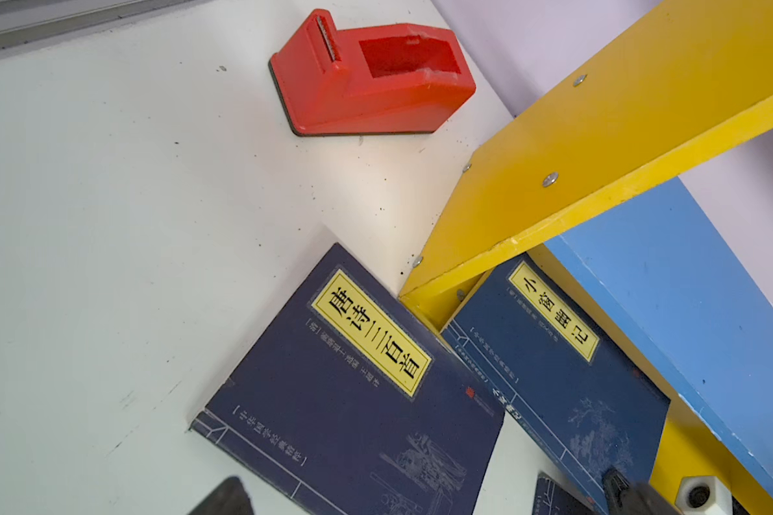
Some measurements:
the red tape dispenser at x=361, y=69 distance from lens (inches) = 12.5
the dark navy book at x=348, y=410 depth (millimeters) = 283
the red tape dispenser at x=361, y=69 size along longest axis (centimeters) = 16.0
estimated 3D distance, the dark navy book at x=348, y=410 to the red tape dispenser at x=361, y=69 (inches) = 8.8
